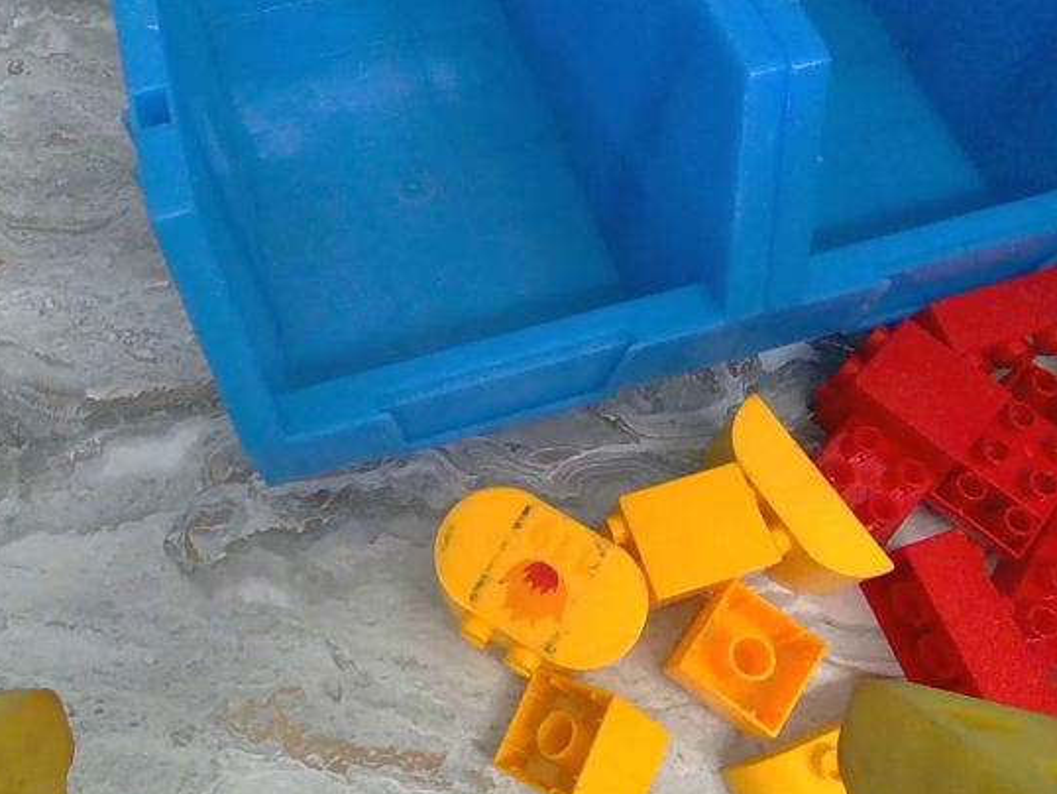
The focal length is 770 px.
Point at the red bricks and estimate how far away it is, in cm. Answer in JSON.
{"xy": [961, 407], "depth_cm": 23.5}
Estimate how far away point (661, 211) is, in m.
0.238
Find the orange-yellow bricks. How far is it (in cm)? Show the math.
Pixel: (696, 527)
Edges: (633, 553), (759, 509)
Span in the image = √((759 - 633)² + (553 - 509)²) = 133 px
Actual span ≈ 4.0 cm
Depth = focal length × actual span / span in the image = 770 × 4.0 / 133 = 23.2 cm
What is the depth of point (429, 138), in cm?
31.0
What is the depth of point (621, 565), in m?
0.219
